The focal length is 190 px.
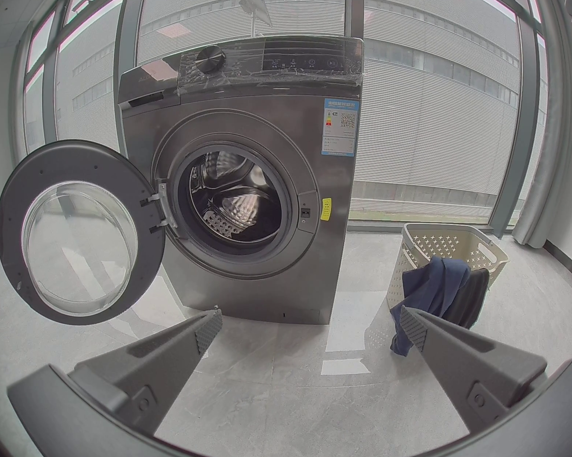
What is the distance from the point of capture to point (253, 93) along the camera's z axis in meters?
0.311

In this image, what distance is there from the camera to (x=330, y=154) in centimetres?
35.3

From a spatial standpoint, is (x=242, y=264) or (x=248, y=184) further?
(x=248, y=184)

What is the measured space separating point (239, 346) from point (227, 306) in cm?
14.8

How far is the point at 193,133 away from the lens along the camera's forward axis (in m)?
0.374

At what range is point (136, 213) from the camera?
0.408 metres

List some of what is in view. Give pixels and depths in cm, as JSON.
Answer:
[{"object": "drum", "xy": [235, 202], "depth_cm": 72.7}]

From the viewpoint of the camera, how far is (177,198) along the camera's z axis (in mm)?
463

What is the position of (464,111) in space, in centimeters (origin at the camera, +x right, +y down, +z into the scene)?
(116.1, -77.2, 78.0)

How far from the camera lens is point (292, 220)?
1.477ft

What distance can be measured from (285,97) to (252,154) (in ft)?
0.433

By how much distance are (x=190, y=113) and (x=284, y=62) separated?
0.223 m

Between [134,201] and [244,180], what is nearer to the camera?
[134,201]

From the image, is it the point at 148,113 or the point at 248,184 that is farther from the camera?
the point at 248,184

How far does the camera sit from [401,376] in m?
0.451

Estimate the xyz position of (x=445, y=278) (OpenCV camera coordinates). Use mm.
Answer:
(402, 137, 379)

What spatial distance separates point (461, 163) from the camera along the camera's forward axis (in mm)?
960

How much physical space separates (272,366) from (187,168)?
632 millimetres
